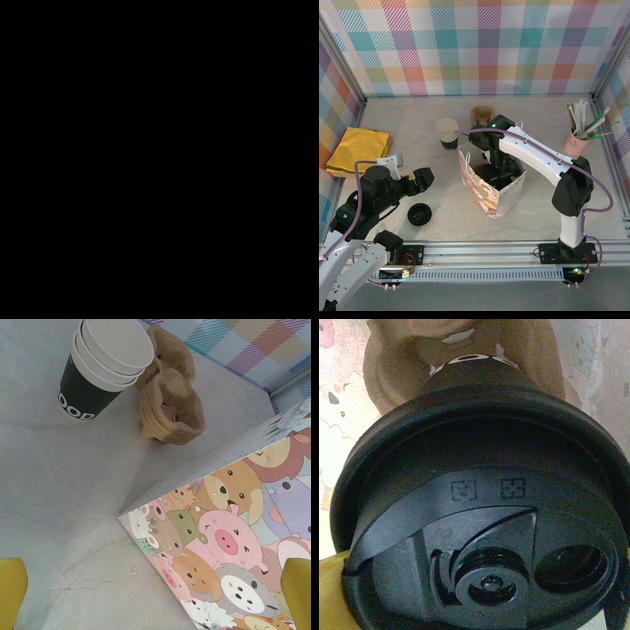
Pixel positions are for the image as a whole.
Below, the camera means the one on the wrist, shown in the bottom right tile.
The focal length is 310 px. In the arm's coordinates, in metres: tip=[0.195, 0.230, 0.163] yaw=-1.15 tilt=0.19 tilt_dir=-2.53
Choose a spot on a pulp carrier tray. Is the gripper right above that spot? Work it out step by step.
Pulp carrier tray: pixel (457, 346)
Where the gripper would land: (486, 566)
Offset right in the image ≈ -0.010 m
Offset up in the image ≈ 0.033 m
Image right, in the arm's axes = (cos(yaw), sin(yaw)) = (cos(-1.15), sin(-1.15)) = (0.408, -0.913)
Image up, in the arm's axes = (-sin(yaw), cos(yaw)) = (0.913, 0.408)
Move = offset right × image right + offset up × image up = -0.010 × (0.408, -0.913) + 0.033 × (0.913, 0.408) = (0.026, 0.023) m
Goal = tip + move = (0.195, 0.230) + (0.026, 0.023) = (0.221, 0.253) m
Length of the move = √(0.026² + 0.023²) = 0.035 m
Lined up (within 0.02 m)? 0.035 ≥ 0.02, so no
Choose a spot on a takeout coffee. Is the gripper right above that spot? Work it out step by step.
Takeout coffee: pixel (485, 520)
Where the gripper would land: (486, 566)
Offset right in the image ≈ -0.001 m
Offset up in the image ≈ 0.030 m
Image right, in the arm's axes = (cos(yaw), sin(yaw)) = (cos(-1.15), sin(-1.15)) = (0.408, -0.913)
Image up, in the arm's axes = (-sin(yaw), cos(yaw)) = (0.913, 0.408)
Move = offset right × image right + offset up × image up = -0.001 × (0.408, -0.913) + 0.030 × (0.913, 0.408) = (0.027, 0.013) m
Goal = tip + move = (0.195, 0.230) + (0.027, 0.013) = (0.222, 0.243) m
Length of the move = √(0.027² + 0.013²) = 0.030 m
Lined up (within 0.02 m)? 0.030 ≥ 0.02, so no
